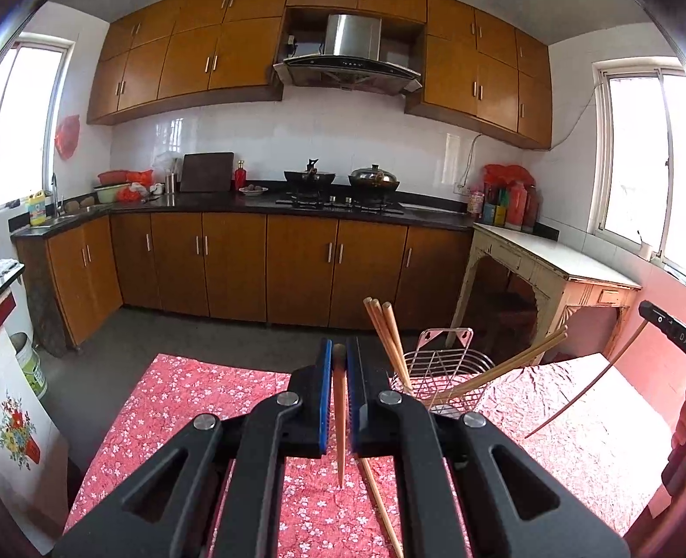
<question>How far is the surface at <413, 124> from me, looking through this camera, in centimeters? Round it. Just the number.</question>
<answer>170</answer>
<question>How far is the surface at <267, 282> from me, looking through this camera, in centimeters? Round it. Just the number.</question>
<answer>151</answer>
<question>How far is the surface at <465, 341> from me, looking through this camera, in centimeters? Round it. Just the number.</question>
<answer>35</answer>
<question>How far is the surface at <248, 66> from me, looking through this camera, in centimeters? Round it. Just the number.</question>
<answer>116</answer>
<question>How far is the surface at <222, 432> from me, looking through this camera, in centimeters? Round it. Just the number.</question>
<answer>6</answer>
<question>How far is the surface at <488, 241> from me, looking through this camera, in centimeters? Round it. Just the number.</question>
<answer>124</answer>
